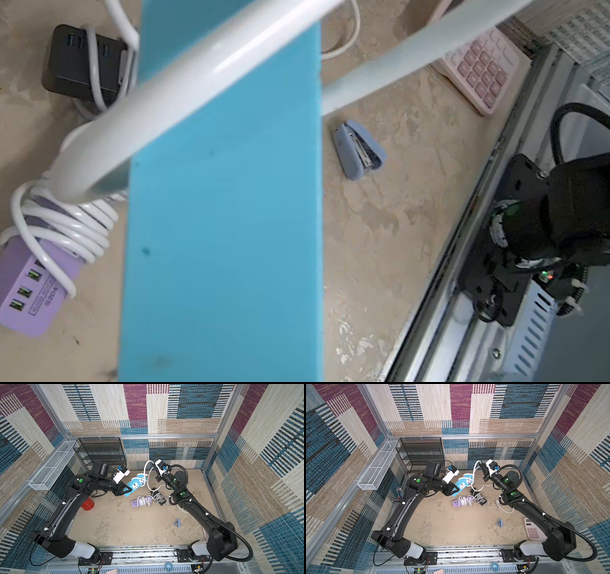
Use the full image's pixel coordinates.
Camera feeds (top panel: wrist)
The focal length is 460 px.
Of the two, the strip @ (x=220, y=238) and the spot at pixel (x=18, y=368), the one nearest the camera is the strip @ (x=220, y=238).
The z-distance from the camera to the spot at pixel (x=237, y=162) is 3.0 inches.
Seen from the camera, the spot at pixel (x=261, y=112) lies at a depth of 3.0 inches.
From the lens, the spot at pixel (x=151, y=259) is about 2.9 inches away.
In this image, the depth of the spot at pixel (x=256, y=36) is roughly 2.5 inches.
